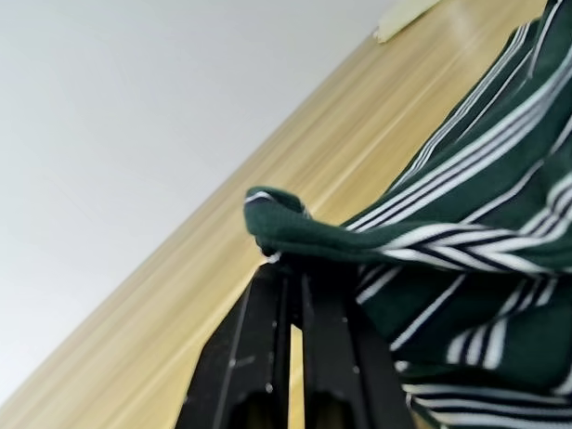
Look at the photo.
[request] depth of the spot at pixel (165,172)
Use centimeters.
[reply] 51.0
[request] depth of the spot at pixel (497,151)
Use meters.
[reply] 0.155
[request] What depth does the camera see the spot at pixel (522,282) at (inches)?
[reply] 3.6
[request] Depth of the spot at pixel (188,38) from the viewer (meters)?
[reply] 0.489
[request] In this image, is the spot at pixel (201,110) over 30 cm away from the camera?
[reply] yep
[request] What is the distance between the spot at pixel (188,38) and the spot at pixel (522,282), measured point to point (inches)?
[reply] 22.1
